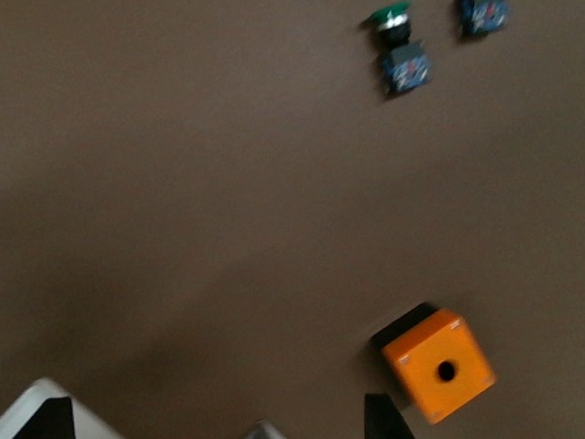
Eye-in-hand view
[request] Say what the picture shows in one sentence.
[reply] It shows a brown surface with an orange and black box, small blue and dark parts, one of them with a green top, and a partly visible white object.
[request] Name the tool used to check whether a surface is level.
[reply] A spirit level
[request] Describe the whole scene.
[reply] A mostly empty brown surface is seen from above in dim light. An orange and black box lies at the lower right, and small blue and dark parts, one with a green cap, are near the top. A white object and dark gripper tips show along the bottom edge.
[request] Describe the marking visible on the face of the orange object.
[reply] Its orange face has a round dark hole in the middle.
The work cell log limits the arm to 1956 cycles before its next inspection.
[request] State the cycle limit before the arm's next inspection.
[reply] The limit is 1956 cycles.
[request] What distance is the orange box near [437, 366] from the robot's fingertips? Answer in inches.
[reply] Around 14.1 inches, I'd say.
